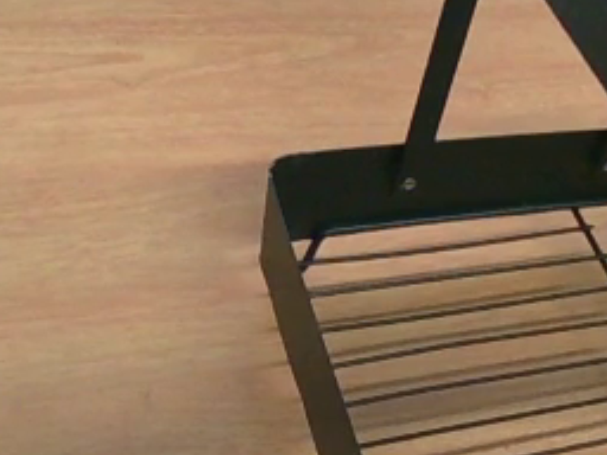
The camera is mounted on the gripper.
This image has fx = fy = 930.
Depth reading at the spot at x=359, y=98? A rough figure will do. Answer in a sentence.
Looking through the camera, the spot at x=359, y=98 is about 50cm away.
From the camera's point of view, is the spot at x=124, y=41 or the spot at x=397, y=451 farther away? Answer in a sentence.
Of the spot at x=397, y=451 and the spot at x=124, y=41, the one farther from the camera is the spot at x=124, y=41.
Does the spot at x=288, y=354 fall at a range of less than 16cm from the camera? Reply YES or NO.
NO
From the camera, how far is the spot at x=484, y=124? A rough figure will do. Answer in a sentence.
Relative to the camera, the spot at x=484, y=124 sits at a depth of 50cm.
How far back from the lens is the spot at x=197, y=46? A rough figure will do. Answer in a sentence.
The estimated depth of the spot at x=197, y=46 from the camera is 51cm.
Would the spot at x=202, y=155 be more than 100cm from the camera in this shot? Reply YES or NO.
NO
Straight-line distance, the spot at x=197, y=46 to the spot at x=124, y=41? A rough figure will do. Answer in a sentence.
The Euclidean distance from the spot at x=197, y=46 to the spot at x=124, y=41 measures 4cm.
